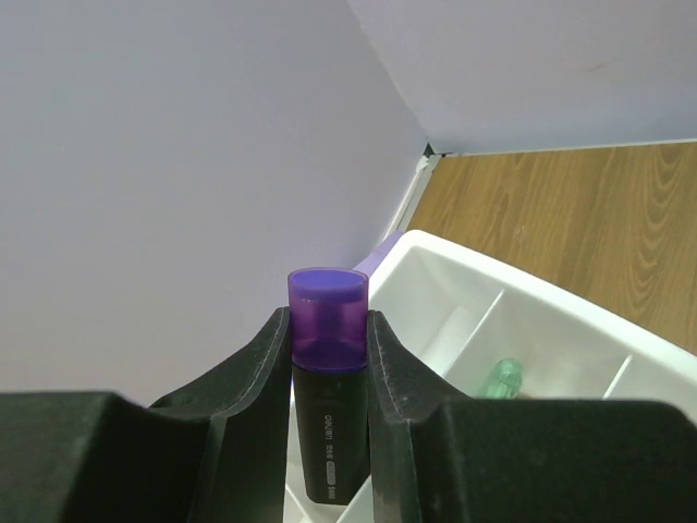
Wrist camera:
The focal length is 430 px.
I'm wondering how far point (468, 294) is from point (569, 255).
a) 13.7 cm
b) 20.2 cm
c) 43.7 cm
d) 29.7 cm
d) 29.7 cm
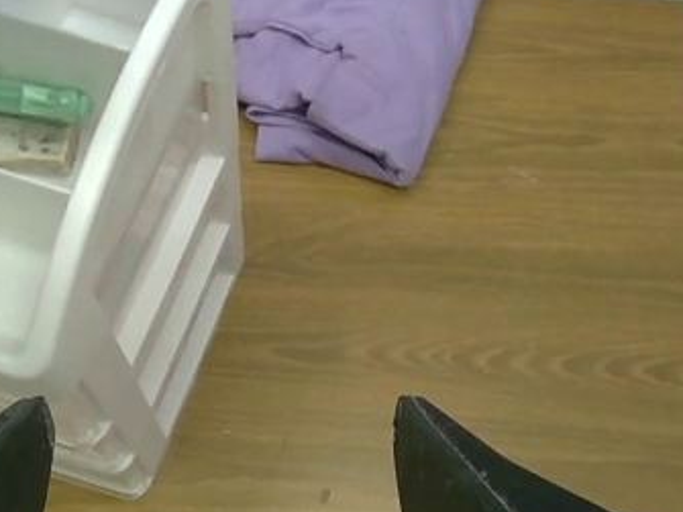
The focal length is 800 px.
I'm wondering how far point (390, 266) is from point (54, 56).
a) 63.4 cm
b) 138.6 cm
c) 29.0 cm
c) 29.0 cm
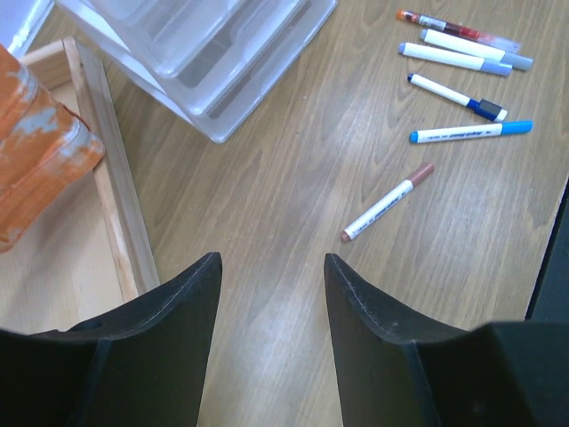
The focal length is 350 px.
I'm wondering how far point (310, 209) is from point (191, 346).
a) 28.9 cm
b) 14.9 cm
a) 28.9 cm
